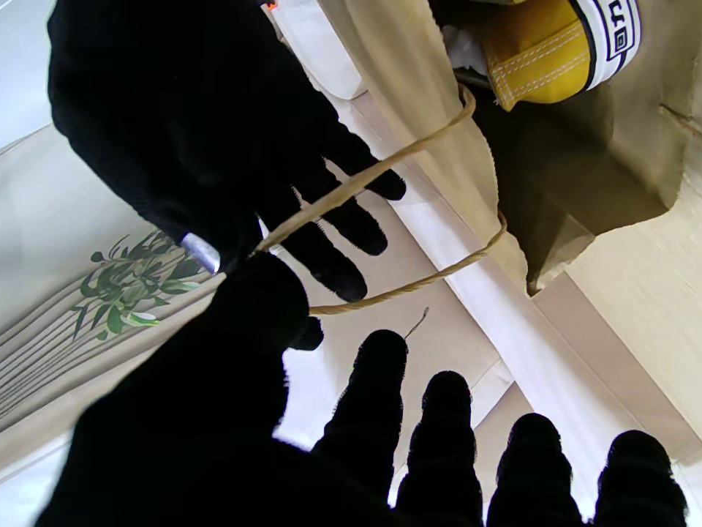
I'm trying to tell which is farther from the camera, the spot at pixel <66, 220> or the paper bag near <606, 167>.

the spot at pixel <66, 220>

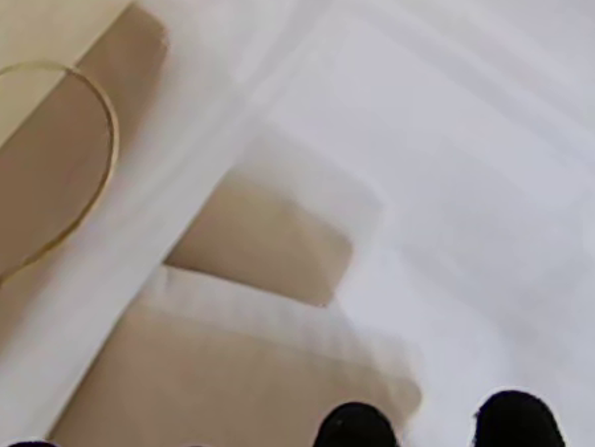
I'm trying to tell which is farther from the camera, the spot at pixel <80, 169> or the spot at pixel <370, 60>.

the spot at pixel <370, 60>

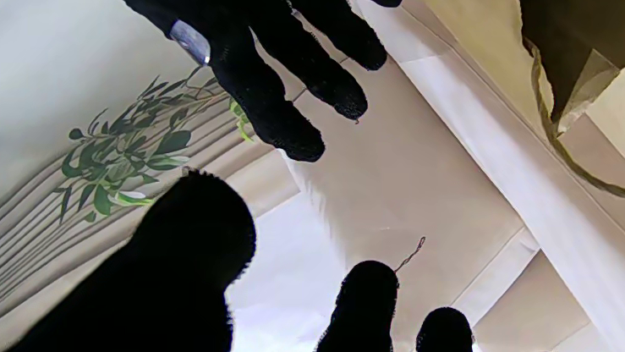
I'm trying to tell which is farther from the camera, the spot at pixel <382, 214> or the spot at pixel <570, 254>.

the spot at pixel <382, 214>

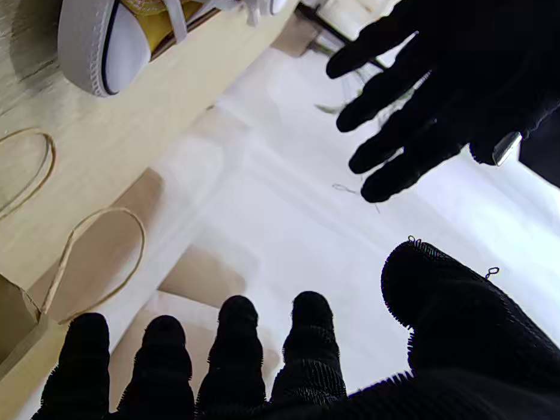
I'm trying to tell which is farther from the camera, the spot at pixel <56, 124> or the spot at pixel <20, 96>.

the spot at pixel <56, 124>

